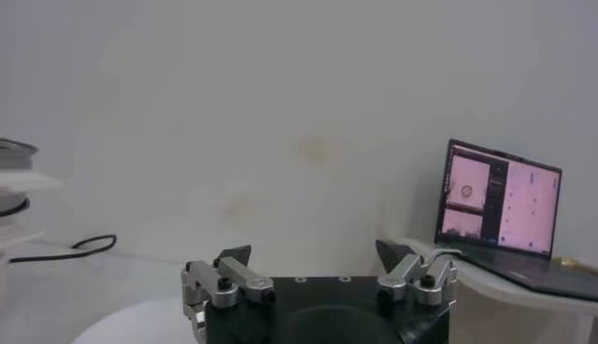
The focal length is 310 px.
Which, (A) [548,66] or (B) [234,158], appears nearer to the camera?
(B) [234,158]

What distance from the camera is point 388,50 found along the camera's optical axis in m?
0.77

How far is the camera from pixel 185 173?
0.70 metres

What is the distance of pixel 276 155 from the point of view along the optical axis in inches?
28.93

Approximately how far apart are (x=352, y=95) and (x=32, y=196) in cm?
75.3

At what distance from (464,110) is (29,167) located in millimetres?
918

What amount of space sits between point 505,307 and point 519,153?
0.44 m

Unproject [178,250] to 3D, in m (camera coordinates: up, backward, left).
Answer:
(-0.166, -0.705, 0.282)

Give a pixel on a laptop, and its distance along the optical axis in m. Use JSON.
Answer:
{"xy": [503, 198], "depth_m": 0.779}

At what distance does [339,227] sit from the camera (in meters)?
0.78

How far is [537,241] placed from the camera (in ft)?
2.60

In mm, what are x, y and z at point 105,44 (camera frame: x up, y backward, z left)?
(292, -668, 431)

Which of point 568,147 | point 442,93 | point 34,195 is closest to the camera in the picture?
point 34,195

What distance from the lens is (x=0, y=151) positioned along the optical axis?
326 millimetres

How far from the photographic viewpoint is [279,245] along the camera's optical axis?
2.462ft

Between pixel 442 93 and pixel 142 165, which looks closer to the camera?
pixel 142 165

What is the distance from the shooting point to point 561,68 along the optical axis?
88.5 cm

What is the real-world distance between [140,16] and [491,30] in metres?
0.89
